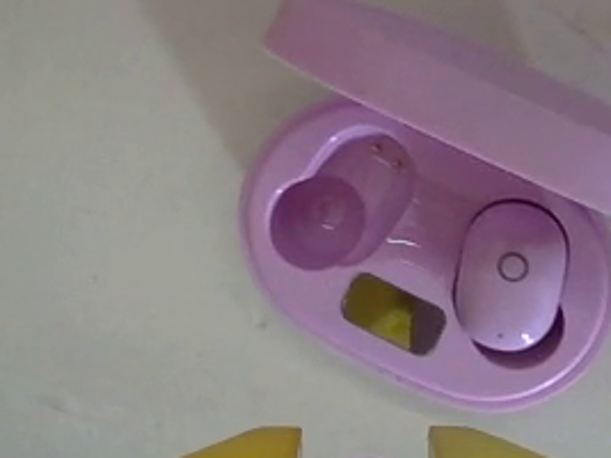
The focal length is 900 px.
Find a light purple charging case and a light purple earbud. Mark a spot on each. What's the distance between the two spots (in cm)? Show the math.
Light purple charging case: at (364, 198), depth ≈ 13.9 cm
Light purple earbud: at (511, 262), depth ≈ 12.8 cm
Difference in the image plane ≈ 2.2 cm
Depth difference = 13.9 - 12.8 = 1.1 cm
Straight-line distance = sqrt(difference in the image plane^2 + depth difference^2) = sqrt(2.2^2 + 1.1^2) = 2.5 cm
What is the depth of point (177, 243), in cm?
16.1
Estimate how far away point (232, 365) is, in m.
0.161
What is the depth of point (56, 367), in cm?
16.8
